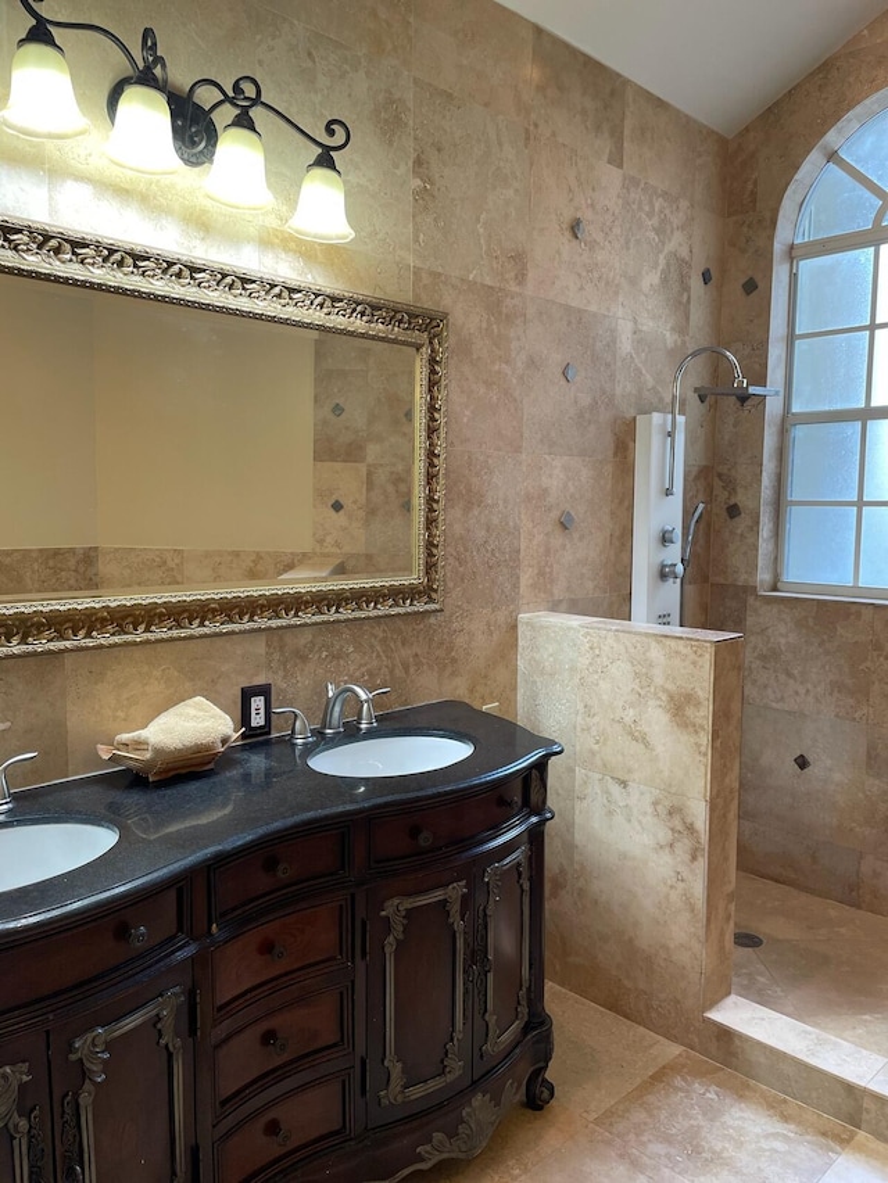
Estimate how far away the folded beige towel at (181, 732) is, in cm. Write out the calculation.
Edges: (112, 744), (233, 721)
True size ~ 24.7 cm
Size in the image = sqrt((233 - 112)**2 + (744 - 721)**2) = 123 px
Focal length ~ 830 px
Distance from the camera = focal length * true size / size in the image = 830 * 24.7 / 123 = 166.7 cm
